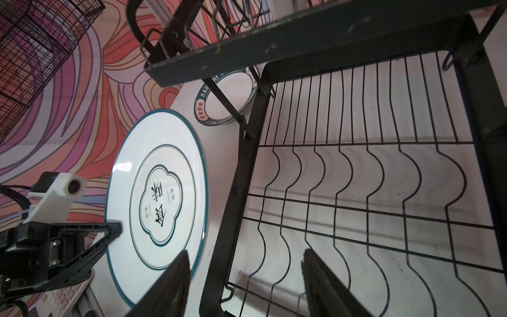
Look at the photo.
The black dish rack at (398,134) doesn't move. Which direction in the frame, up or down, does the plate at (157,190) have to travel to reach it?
up
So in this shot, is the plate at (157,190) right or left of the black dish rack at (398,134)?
left
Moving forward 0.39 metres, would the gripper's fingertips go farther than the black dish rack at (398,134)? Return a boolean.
true
